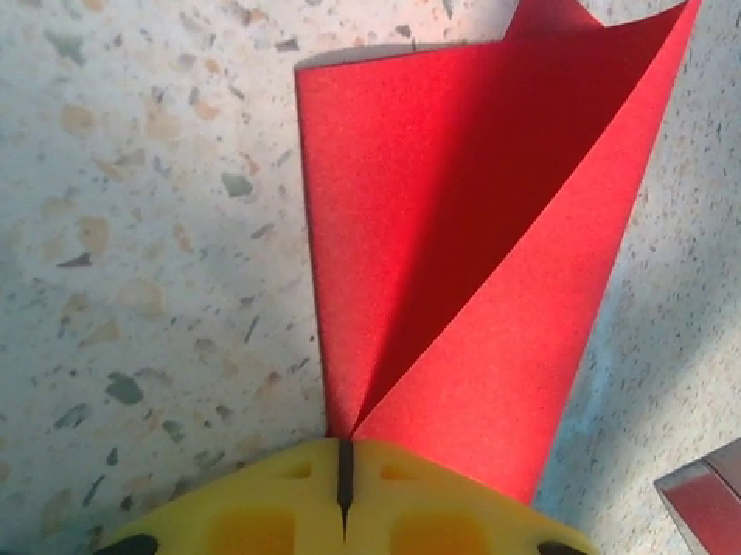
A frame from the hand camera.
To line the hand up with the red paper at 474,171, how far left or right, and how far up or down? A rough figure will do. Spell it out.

two centimetres to the right, four centimetres up

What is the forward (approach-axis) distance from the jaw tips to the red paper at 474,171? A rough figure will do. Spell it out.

two centimetres

